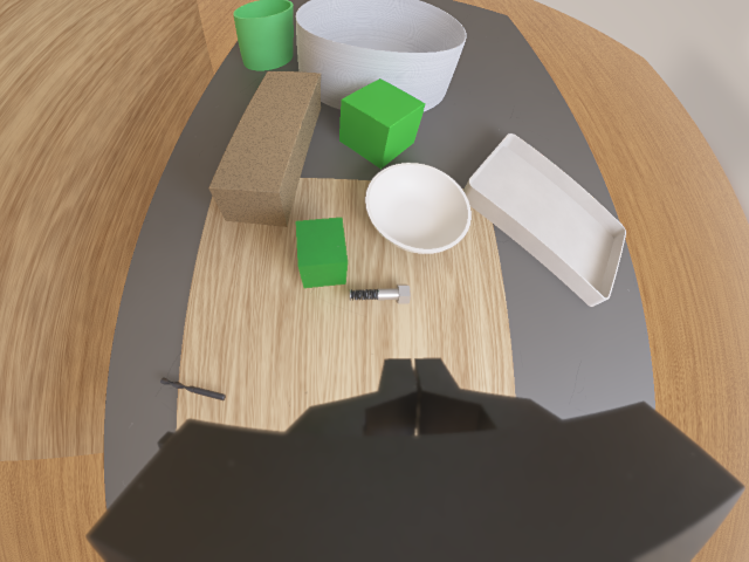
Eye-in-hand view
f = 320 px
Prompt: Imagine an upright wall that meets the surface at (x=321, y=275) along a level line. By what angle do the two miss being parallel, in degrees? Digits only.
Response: 0

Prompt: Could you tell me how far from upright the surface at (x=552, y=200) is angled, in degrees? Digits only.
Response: 90

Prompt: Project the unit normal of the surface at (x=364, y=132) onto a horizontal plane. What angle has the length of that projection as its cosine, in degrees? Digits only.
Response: 0

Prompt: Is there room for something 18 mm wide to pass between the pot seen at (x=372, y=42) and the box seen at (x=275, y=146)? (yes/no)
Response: No

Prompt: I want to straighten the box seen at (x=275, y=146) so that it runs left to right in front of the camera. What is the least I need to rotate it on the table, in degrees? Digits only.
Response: 85

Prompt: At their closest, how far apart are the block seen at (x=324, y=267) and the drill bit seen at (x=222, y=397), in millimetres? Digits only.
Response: 113

